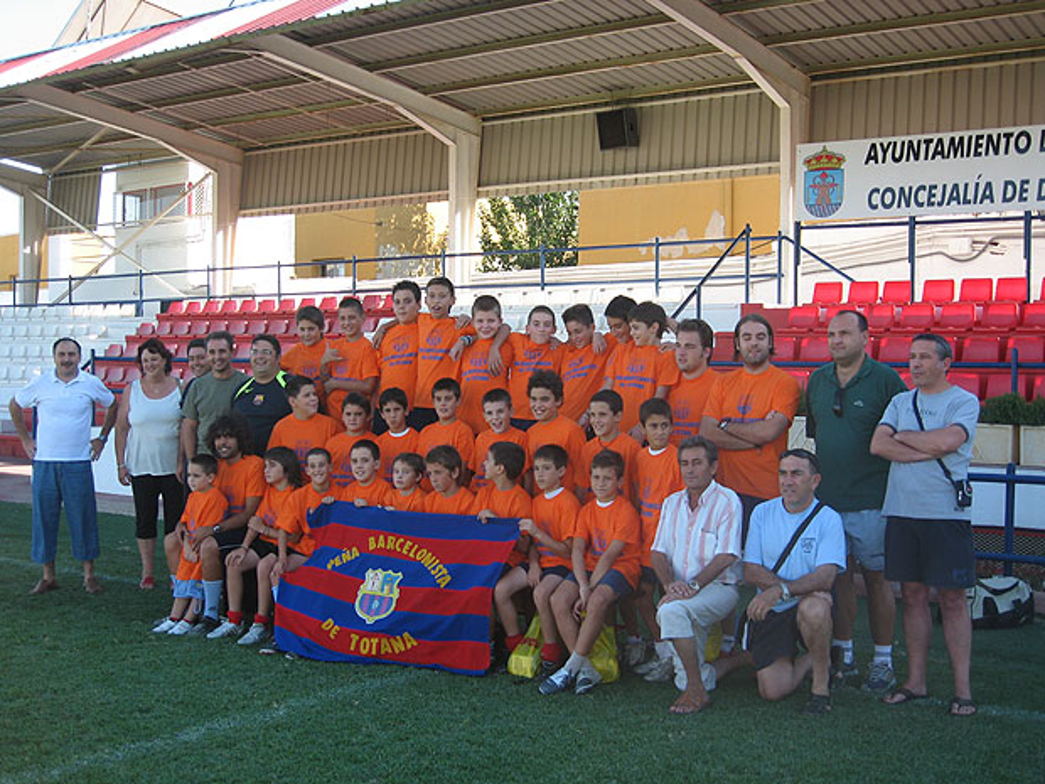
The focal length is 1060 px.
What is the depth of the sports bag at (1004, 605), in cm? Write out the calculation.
Edge pixels: (967, 602), (1034, 602)
Physical span ~ 38.1 cm
Span in pixels = 1034 - 967 = 67 px
Depth = focal length * physical span / span in pixels = 1060 * 38.1 / 67 = 602.8 cm
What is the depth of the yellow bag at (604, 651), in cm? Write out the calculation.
Edge pixels: (604, 627), (614, 681)
Physical span ~ 27.0 cm
Span in pixels = sqrt((614 - 604)**2 + (681 - 627)**2) = 55 px
Depth = focal length * physical span / span in pixels = 1060 * 27.0 / 55 = 520.4 cm
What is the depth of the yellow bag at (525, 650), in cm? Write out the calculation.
Edge pixels: (536, 614), (523, 678)
Physical span ~ 31.9 cm
Span in pixels = sqrt((536 - 523)**2 + (678 - 614)**2) = 65 px
Depth = focal length * physical span / span in pixels = 1060 * 31.9 / 65 = 520.2 cm
